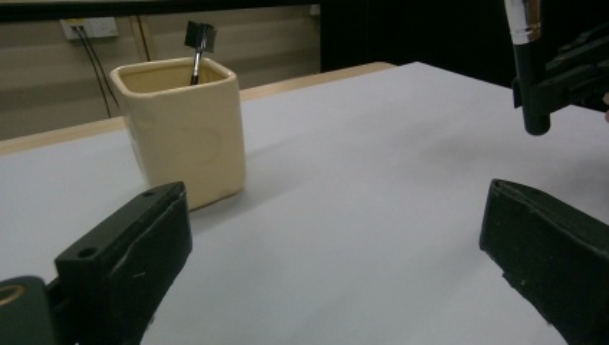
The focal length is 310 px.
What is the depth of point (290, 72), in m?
1.876
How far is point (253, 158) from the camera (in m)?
0.346
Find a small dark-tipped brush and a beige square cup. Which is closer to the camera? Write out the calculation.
Small dark-tipped brush: at (200, 39), depth ≈ 27.3 cm
Beige square cup: at (183, 118), depth ≈ 22.2 cm
Depths: 22.2 < 27.3
Closer: beige square cup
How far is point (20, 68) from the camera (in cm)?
108.6
